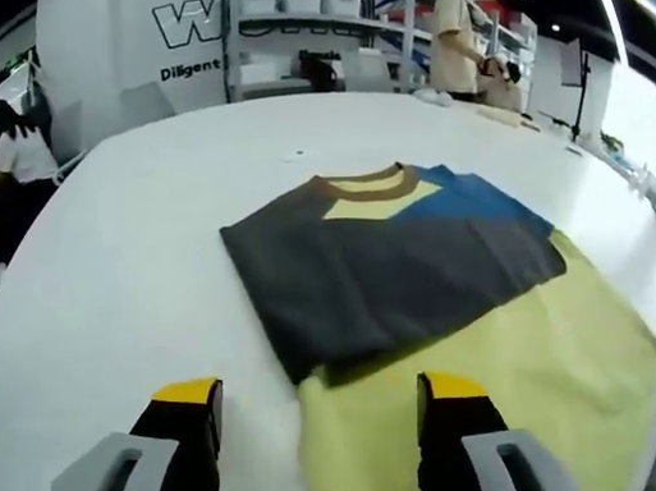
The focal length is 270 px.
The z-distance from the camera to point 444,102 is 89 cm.
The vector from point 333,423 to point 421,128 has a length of 59 cm.
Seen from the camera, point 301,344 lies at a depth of 14 cm.
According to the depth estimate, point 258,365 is 14 cm from the camera.
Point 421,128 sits 54 cm from the camera.
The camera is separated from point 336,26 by 207 cm.
